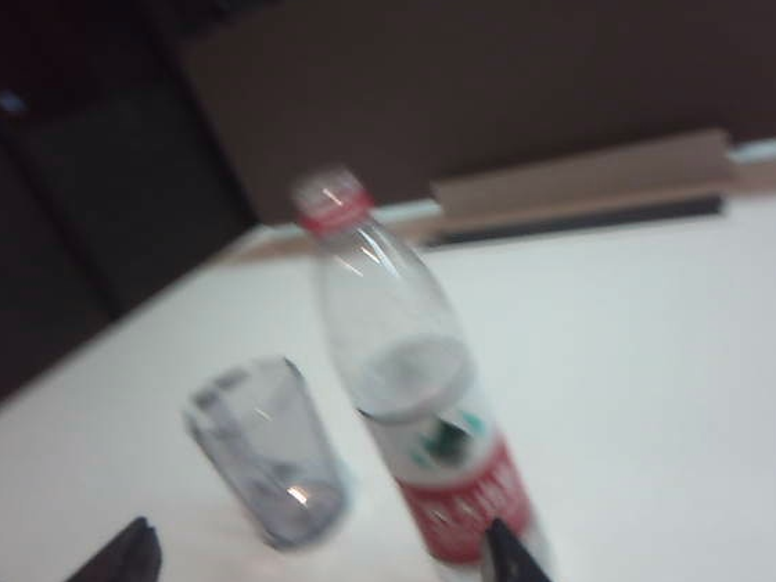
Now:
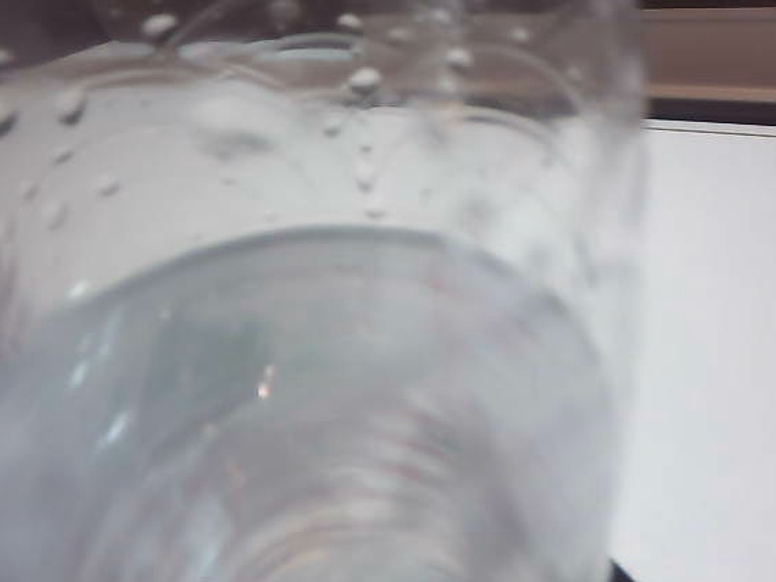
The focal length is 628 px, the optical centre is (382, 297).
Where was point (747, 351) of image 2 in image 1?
[650, 361]
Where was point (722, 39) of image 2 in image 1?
[675, 159]
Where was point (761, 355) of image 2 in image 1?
[656, 362]
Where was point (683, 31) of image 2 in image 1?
[648, 158]
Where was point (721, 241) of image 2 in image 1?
[653, 302]
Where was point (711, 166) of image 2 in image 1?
[661, 253]
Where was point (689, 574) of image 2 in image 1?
[596, 460]
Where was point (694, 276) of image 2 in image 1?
[633, 326]
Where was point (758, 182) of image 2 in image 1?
[688, 258]
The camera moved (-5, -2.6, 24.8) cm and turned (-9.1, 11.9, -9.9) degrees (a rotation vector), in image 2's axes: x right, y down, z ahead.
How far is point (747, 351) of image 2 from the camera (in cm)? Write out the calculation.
In image 1: (650, 361)
Lens distortion: small
With the camera's turn undone = (650, 361) rotated by (9.1, -11.9, 9.9) degrees = (500, 292)
Disparity in x = 500 - 747 = -247 px
Pixels from centre = 500 - 382 = 118 px
Depth = (focal length * move right - pixels from centre * move ahead) / disparity = (628 * (-5) - 118 * 24.8) / (-247) = (-3140 - 2926.4) / (-247) = -6066.4 / (-247) = 24.6 cm
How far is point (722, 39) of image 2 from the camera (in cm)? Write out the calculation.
In image 1: (675, 159)
Lens distortion: small
With the camera's turn undone = (675, 159) rotated by (9.1, -11.9, 9.9) degrees = (564, 106)
Disparity in x = 564 - 722 = -158 px
Pixels from centre = 564 - 382 = 182 px
Depth = (focal length * move right - pixels from centre * move ahead) / disparity = (628 * (-5) - 182 * 24.8) / (-158) = (-3140 - 4513.6) / (-158) = -7653.6 / (-158) = 48.4 cm
